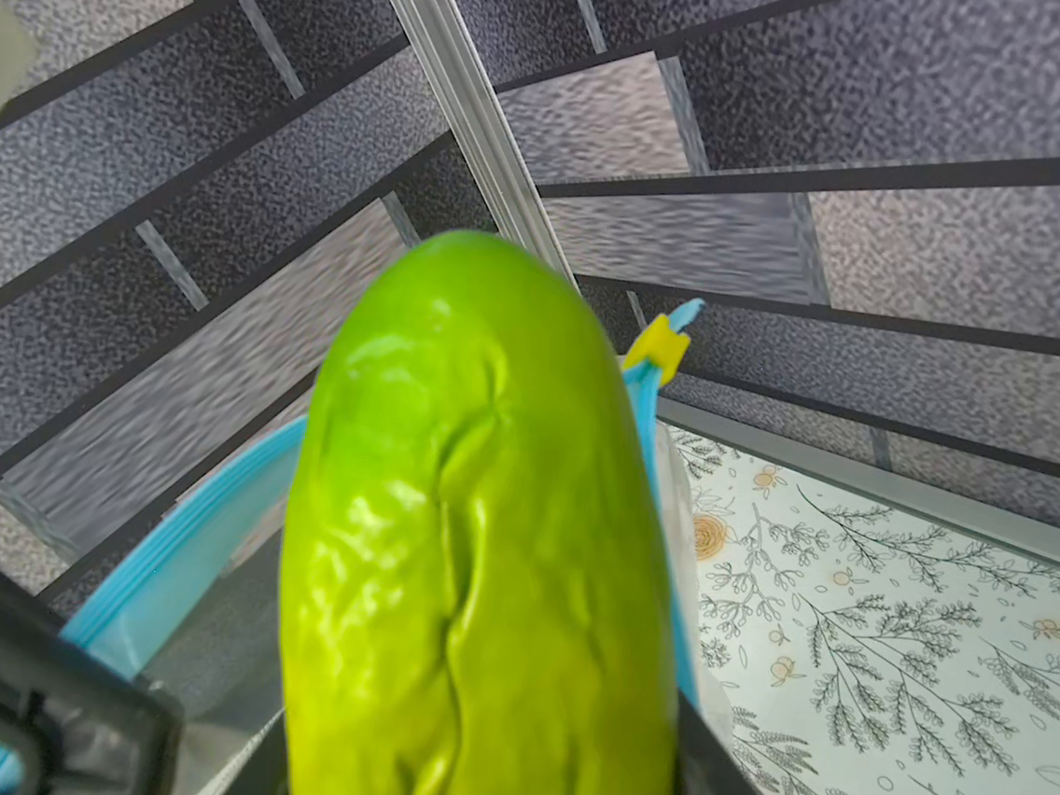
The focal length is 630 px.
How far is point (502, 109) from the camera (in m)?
0.56
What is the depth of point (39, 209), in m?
0.42
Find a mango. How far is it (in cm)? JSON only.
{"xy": [476, 569], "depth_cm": 6.7}
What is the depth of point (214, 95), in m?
0.46
